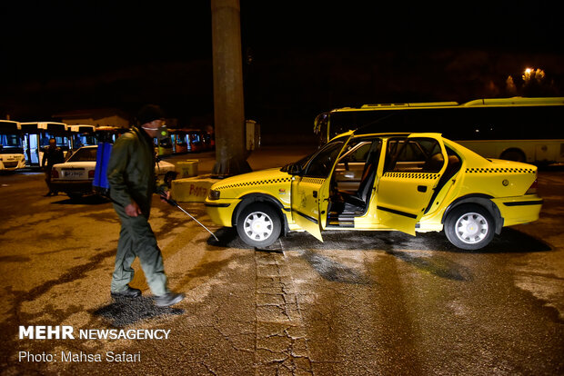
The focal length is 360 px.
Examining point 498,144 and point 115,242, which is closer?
point 115,242

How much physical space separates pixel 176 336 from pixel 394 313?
6.28 feet

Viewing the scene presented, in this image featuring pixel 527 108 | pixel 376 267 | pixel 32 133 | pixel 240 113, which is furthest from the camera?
pixel 32 133

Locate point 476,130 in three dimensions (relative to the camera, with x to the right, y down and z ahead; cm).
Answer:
(871, -259, 1634)

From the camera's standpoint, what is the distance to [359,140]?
5449 mm

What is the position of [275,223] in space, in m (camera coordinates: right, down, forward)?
(-0.10, 0.52, 5.30)

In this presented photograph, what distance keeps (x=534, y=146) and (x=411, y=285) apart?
52.1ft

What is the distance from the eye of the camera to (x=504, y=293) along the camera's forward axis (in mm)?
3707

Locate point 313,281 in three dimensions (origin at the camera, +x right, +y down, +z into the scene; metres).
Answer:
(0.35, 1.05, 4.12)

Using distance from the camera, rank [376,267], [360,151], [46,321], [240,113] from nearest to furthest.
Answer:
[46,321] → [376,267] → [240,113] → [360,151]

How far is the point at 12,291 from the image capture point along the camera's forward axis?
3955mm

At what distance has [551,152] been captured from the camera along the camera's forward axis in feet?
53.1

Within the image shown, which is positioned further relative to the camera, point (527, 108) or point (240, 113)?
point (527, 108)

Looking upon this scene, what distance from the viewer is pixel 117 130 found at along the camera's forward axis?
24.0 meters

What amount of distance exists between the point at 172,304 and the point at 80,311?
32.9 inches

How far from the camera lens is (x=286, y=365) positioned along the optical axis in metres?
2.57

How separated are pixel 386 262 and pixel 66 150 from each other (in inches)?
868

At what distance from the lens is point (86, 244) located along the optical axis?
578 cm

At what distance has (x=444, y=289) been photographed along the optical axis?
3.85 m

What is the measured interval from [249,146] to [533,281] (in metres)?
8.47

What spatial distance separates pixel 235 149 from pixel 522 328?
27.8 ft

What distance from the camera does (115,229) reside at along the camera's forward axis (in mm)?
6816
